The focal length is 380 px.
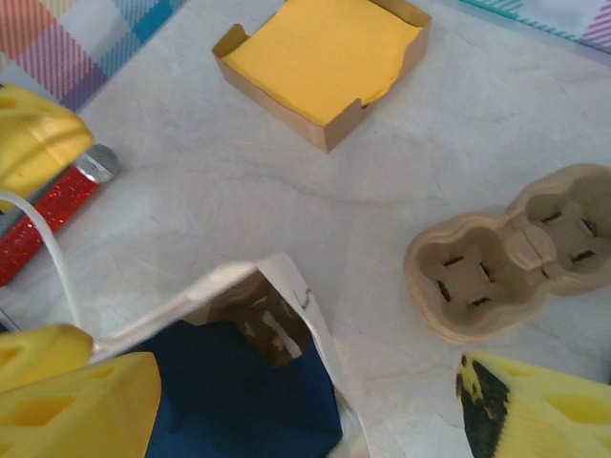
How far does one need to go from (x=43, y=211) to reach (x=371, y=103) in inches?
17.53

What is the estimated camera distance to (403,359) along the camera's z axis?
0.391 m

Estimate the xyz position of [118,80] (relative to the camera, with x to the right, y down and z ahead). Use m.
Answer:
(-0.288, -0.237, 0.588)

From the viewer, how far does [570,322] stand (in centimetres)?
37.7

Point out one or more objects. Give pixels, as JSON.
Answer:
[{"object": "thin white cord", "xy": [56, 260]}]

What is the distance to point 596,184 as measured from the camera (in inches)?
13.50

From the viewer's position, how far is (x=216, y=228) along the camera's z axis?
1.560 ft

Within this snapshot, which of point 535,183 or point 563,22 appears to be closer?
point 535,183

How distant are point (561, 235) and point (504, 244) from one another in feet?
0.256

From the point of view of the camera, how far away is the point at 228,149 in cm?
51.2

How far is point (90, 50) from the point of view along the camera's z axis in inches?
23.93

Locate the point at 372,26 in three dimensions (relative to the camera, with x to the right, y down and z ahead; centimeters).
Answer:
(9.7, -27.5, 50.2)

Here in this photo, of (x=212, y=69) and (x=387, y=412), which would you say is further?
(x=212, y=69)

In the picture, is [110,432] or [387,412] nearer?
[110,432]

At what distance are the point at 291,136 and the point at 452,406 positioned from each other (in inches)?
14.46

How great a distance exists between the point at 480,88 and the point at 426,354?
343 mm

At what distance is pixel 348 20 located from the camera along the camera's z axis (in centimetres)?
51.1

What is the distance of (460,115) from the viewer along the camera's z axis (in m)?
0.474
